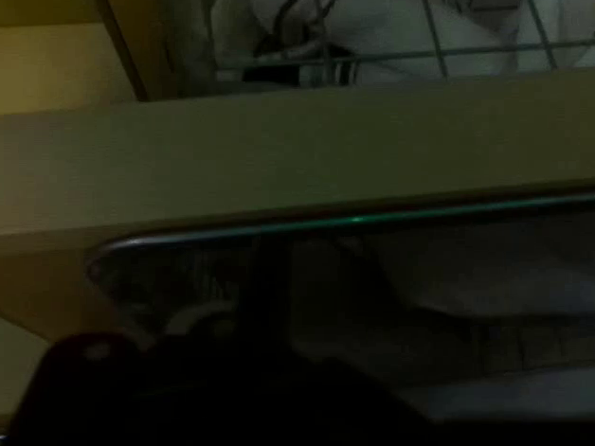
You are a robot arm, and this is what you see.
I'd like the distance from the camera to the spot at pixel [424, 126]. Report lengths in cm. It's about 17.5 cm away.
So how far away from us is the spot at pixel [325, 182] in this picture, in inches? 6.7 in, roughly.
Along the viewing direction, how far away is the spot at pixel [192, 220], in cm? Estimated at 16.9 cm.
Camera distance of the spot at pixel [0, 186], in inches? It's about 6.8 in away.
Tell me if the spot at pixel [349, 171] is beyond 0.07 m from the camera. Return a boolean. True
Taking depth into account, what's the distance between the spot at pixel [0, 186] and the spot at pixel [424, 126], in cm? Approximately 10.5 cm.
